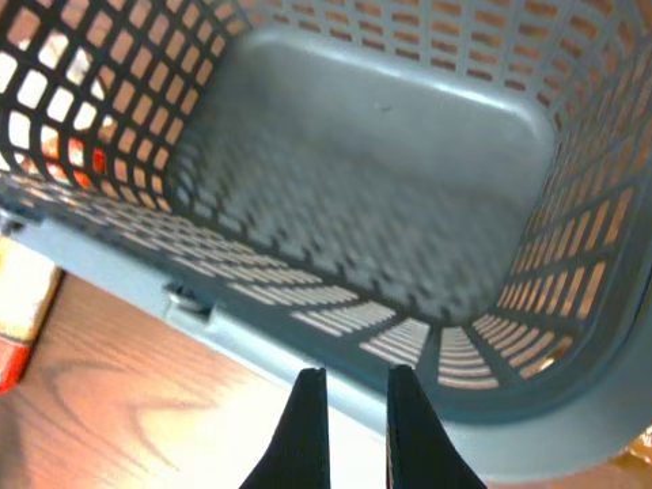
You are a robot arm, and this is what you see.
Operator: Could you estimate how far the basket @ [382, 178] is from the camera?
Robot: 42.2 cm
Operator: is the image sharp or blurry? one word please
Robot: blurry
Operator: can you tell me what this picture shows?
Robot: a close view from above of an empty grey-blue plastic basket with lattice sides on a wood-grain surface, with dark gripper fingers at the bottom edge and a few red and white things around it.
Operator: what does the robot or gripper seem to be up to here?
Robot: handling or reaching toward a basket
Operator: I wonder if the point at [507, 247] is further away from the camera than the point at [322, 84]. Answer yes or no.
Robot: no
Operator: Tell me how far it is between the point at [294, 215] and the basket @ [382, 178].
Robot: 9.4 cm
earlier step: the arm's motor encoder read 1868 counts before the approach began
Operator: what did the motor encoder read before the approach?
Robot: it read 1868 counts.
